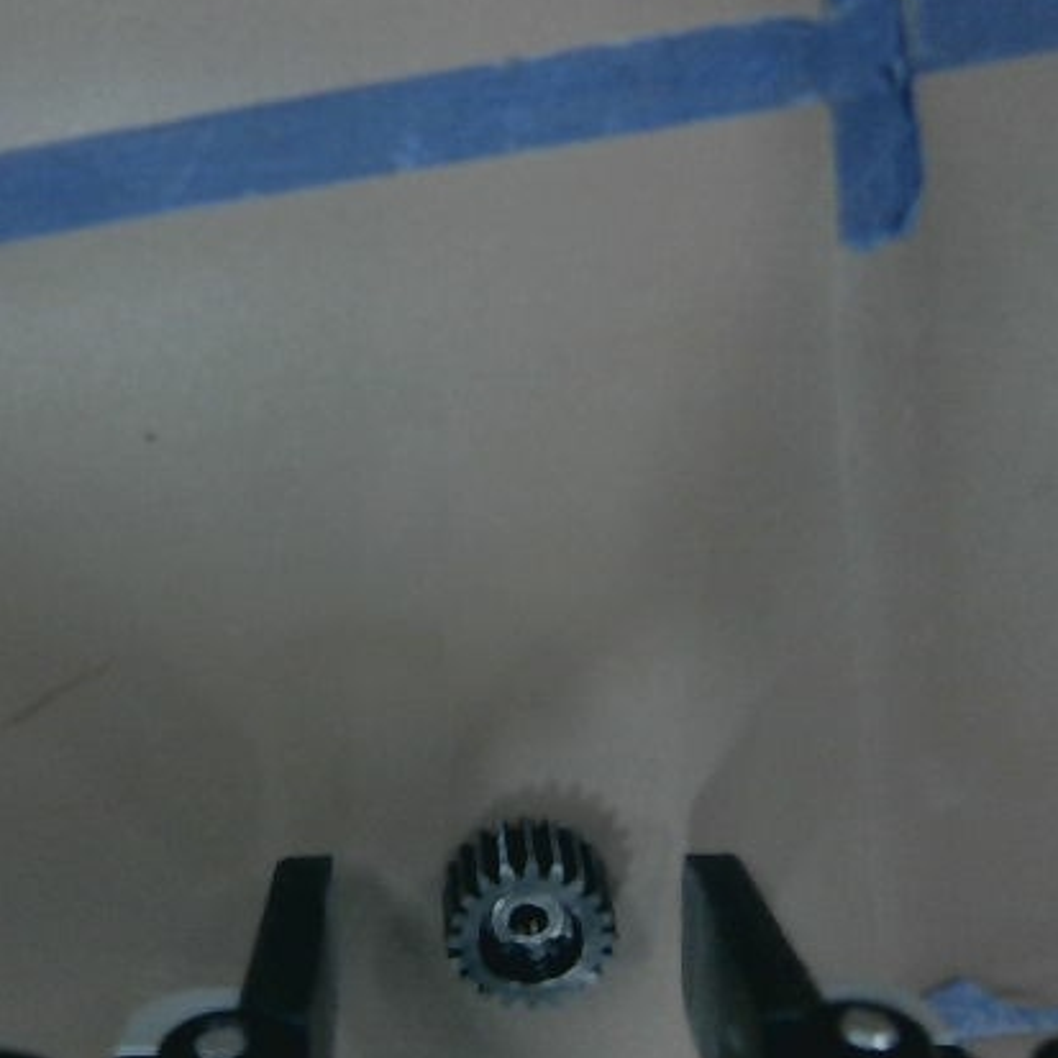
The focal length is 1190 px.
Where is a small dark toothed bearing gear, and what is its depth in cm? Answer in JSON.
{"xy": [529, 895], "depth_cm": 15.2}
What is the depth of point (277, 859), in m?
0.159
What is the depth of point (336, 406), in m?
0.143
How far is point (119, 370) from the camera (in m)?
0.142
